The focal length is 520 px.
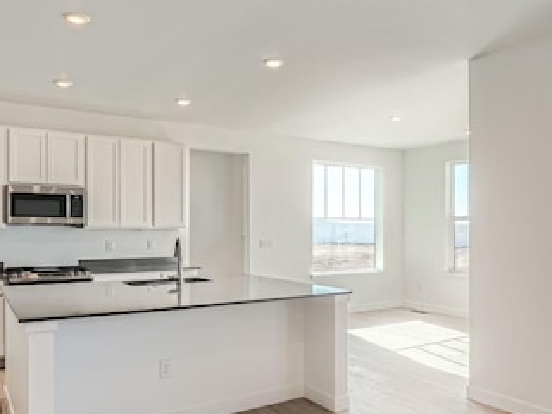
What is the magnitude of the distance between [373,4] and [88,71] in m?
2.43

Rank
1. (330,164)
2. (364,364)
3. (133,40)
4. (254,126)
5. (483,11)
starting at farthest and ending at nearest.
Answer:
(330,164)
(254,126)
(364,364)
(133,40)
(483,11)

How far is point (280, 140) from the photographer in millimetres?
7155

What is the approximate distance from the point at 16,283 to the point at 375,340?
3.65m

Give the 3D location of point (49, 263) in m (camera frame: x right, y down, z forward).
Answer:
(-2.31, 0.58, 5.44)

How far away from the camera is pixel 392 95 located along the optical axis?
4947 millimetres

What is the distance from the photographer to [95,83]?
463cm

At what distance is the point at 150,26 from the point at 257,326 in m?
2.12

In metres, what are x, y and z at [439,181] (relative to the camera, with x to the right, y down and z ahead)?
(2.44, -0.37, 7.74)

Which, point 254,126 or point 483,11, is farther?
point 254,126

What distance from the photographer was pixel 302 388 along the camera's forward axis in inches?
154

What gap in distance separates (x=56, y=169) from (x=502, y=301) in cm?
420

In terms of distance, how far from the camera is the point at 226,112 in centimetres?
573

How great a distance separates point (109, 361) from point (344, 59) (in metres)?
2.64

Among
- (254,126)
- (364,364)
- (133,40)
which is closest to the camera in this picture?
(133,40)

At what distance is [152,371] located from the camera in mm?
3340

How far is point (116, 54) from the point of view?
386cm

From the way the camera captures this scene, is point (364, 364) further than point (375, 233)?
No

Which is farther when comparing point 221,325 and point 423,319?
point 423,319

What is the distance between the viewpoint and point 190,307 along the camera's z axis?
9.46 feet

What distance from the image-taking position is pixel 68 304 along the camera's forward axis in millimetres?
2914

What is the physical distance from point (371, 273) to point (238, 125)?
321 centimetres

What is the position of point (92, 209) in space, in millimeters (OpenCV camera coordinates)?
(-1858, 34, 5407)
